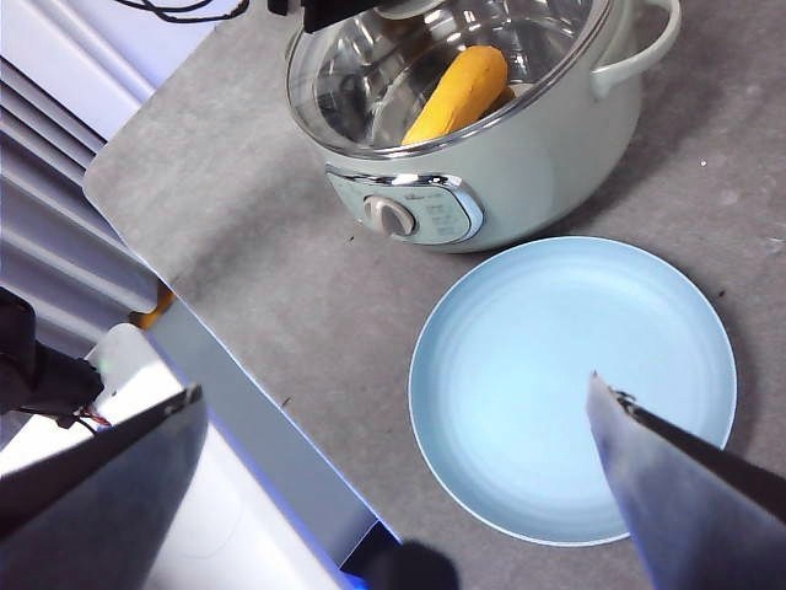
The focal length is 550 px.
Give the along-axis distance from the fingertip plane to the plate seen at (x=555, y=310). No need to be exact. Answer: About 24 cm along the axis.
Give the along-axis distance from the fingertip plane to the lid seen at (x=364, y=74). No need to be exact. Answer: About 39 cm along the axis.
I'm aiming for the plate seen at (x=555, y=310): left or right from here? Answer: Easy: right.
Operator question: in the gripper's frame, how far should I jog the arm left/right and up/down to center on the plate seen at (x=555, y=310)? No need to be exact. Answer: Go 11 cm to the right and 8 cm down.
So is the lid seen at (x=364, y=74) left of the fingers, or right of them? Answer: The lid seen at (x=364, y=74)? left.
